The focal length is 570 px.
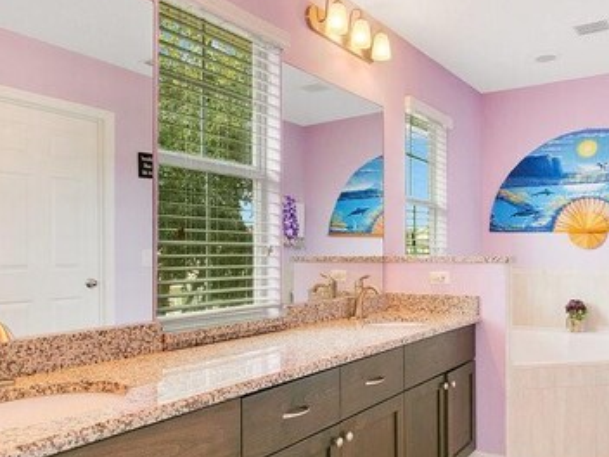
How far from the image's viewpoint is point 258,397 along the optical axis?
4.97ft

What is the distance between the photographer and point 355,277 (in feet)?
9.79

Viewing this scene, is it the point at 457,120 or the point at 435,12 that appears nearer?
the point at 435,12

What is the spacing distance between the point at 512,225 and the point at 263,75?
2679mm

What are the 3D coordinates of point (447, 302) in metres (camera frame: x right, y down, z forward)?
(0.76, 0.39, 2.94)

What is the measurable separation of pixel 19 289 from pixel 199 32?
3.70 ft

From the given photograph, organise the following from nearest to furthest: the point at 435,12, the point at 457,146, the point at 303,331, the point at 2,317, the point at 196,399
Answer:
the point at 196,399 → the point at 2,317 → the point at 303,331 → the point at 435,12 → the point at 457,146

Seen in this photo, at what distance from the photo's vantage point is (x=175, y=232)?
82.3 inches

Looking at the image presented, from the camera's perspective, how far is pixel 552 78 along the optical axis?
4.14m

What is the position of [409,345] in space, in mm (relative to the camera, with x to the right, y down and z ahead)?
(426, 473, 2235)

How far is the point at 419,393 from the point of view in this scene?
231cm

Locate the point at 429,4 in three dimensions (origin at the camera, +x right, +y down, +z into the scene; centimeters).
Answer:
(68, -119, 304)

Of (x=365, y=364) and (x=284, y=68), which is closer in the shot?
(x=365, y=364)

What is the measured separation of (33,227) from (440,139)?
285 cm

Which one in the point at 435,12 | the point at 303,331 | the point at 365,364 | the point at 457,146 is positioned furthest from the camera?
the point at 457,146

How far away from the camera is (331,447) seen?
178cm

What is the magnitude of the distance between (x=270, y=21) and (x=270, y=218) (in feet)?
2.79

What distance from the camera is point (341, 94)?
9.68 feet

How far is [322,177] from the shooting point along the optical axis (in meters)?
2.80

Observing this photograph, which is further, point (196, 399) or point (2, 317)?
point (2, 317)

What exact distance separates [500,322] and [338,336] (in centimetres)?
103

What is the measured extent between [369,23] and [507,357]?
196cm

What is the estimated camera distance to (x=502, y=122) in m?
4.46
